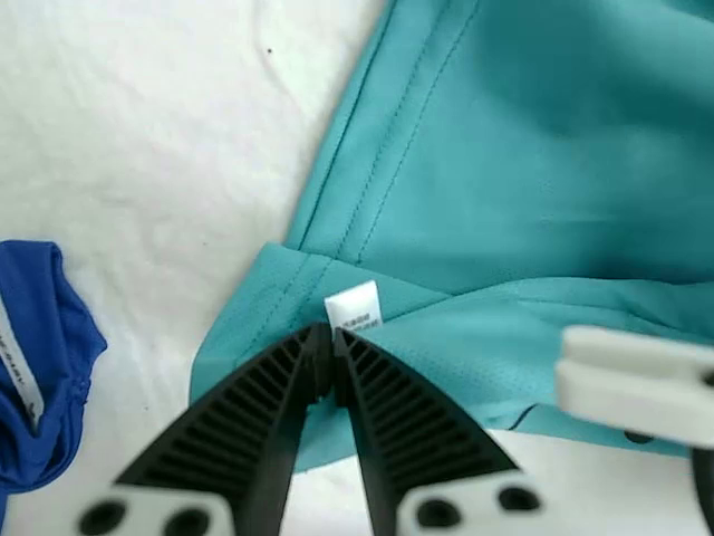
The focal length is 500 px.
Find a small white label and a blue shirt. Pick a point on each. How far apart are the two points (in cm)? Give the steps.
Small white label: pixel (354, 307), depth ≈ 15.8 cm
Blue shirt: pixel (45, 357), depth ≈ 16.6 cm
Gap in the image plane ≈ 10.3 cm
Depth gap = 16.6 - 15.8 = 0.8 cm
Straight-line distance = sqrt(gap in the image plane^2 + depth gap^2) = sqrt(10.3^2 + 0.8^2) = 10.3 cm
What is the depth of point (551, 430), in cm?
17.5
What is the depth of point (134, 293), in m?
0.17
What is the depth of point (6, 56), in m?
0.15
